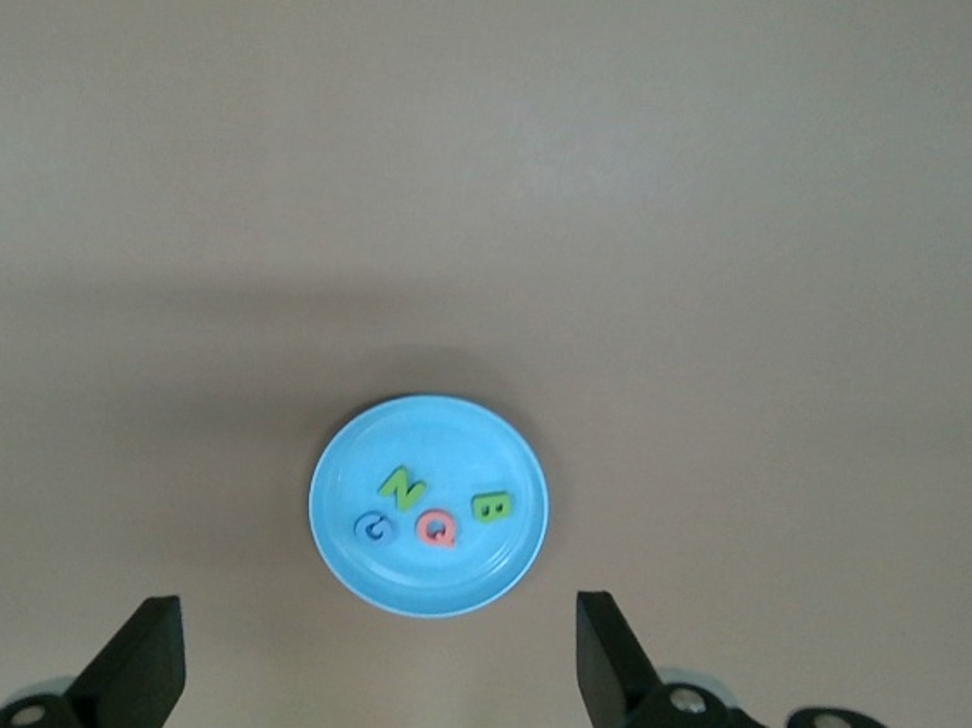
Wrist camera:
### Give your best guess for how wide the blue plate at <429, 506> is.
19.7 centimeters.

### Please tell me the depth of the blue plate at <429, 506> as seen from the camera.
57.1 centimeters.

